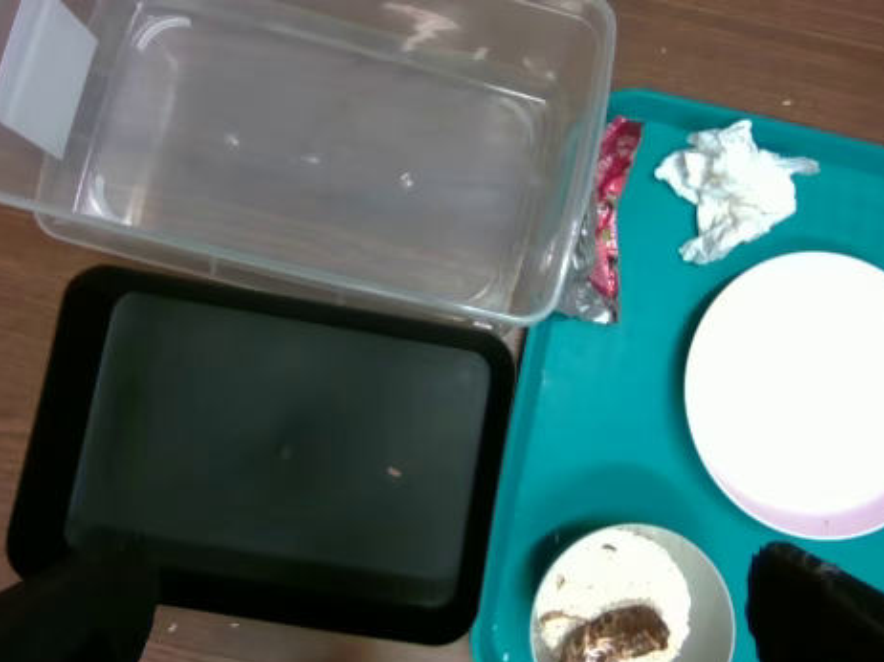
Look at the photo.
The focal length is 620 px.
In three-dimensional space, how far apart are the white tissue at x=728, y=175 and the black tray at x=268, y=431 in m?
0.339 meters
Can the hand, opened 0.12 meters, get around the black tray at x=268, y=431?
no
